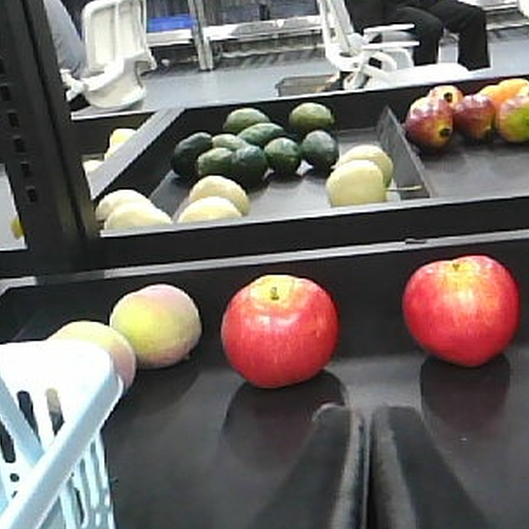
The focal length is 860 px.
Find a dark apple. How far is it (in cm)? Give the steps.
Location: (282, 317)
Edge pixels: (221, 331), (338, 331)
Apparent size = 338 - 221 = 117 px
True size ≈ 9.6 cm
Distance = focal length * true size / apparent size = 860 * 9.6 / 117 = 70.6 cm
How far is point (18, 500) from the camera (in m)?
0.347
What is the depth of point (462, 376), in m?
0.708
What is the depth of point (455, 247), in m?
0.800
